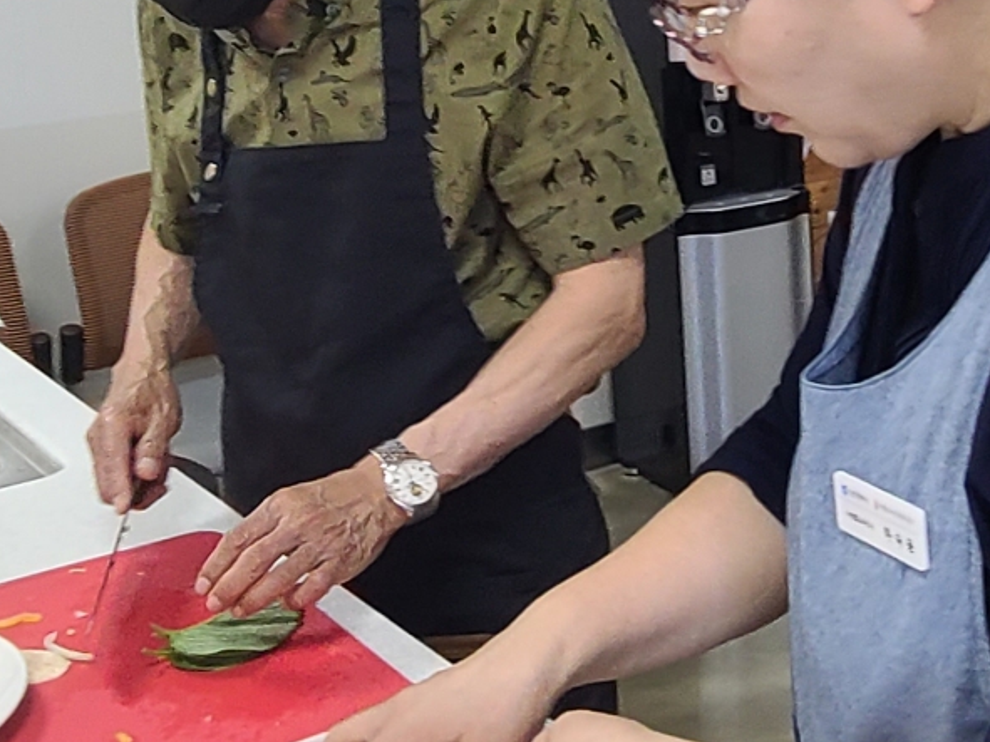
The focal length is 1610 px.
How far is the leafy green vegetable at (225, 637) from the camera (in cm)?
122.6
